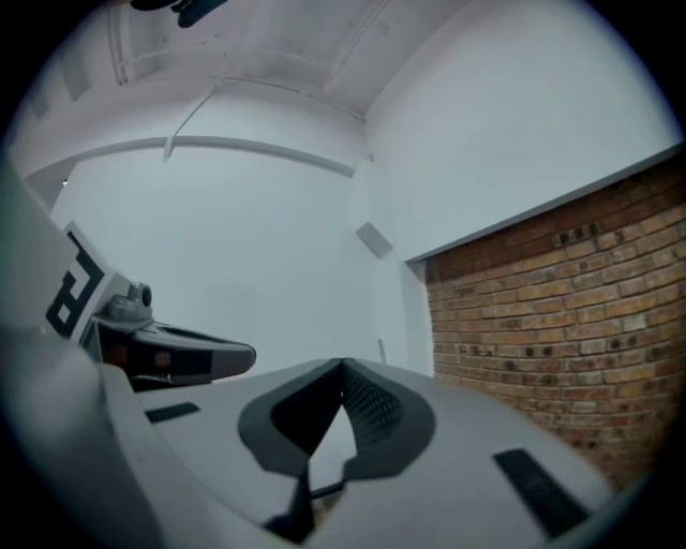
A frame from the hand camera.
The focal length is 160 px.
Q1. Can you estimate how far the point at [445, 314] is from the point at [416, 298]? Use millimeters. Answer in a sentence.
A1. The distance of the point at [416, 298] from the point at [445, 314] is about 180 mm.

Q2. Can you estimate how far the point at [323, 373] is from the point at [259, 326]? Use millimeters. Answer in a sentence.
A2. The distance of the point at [259, 326] from the point at [323, 373] is about 669 mm.

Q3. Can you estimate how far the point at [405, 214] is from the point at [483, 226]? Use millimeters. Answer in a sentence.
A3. The distance of the point at [483, 226] from the point at [405, 214] is about 426 mm.

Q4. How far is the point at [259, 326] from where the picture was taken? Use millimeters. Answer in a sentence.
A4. From the viewpoint of this photo, the point at [259, 326] is 629 mm away.

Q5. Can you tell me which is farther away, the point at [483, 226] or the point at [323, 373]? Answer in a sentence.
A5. Between the point at [483, 226] and the point at [323, 373], the more distant from the lens is the point at [483, 226].

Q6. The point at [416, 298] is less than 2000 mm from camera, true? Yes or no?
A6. yes

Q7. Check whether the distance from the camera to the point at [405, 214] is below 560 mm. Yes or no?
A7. no

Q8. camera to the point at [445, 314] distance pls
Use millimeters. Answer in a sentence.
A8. The distance between the lens and the point at [445, 314] is 771 mm.

